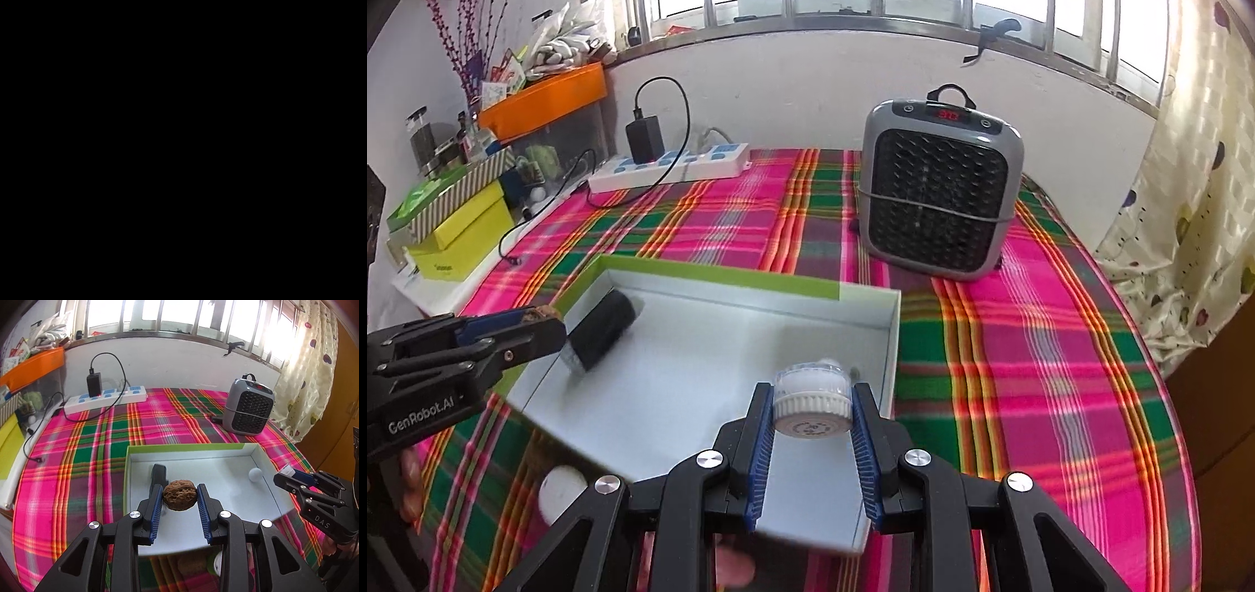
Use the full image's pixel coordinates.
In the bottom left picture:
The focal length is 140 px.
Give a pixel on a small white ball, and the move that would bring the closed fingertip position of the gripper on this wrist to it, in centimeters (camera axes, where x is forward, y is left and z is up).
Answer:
(255, 474), offset (7.9, -13.0, -0.2)

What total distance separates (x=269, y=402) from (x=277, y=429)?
0.680 ft

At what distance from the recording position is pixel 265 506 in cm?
18.5

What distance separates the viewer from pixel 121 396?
334 millimetres

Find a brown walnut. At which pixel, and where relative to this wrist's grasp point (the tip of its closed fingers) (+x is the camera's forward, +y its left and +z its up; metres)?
(180, 498), offset (-0.025, -0.001, -0.001)

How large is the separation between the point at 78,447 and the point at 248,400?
0.357m

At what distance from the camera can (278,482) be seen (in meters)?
0.146

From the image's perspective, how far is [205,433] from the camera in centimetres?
30.0

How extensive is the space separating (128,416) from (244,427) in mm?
273

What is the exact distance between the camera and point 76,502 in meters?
0.149

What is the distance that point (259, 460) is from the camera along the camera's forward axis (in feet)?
0.786

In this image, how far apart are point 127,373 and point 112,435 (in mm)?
328

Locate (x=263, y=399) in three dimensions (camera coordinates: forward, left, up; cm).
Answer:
(24.5, -18.3, 11.5)

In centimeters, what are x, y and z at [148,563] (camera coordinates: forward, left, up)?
(11.7, 3.5, -12.6)

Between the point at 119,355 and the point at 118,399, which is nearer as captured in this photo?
the point at 118,399

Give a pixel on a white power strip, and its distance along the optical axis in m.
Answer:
[105, 400], 0.319 m

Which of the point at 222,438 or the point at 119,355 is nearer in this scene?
the point at 222,438

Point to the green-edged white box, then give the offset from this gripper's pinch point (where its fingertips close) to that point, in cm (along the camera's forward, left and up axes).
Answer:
(186,447), offset (8.3, -1.1, 4.3)

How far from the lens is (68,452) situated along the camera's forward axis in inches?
8.01

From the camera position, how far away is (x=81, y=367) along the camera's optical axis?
34.9cm

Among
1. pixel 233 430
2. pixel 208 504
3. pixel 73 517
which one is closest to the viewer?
pixel 208 504
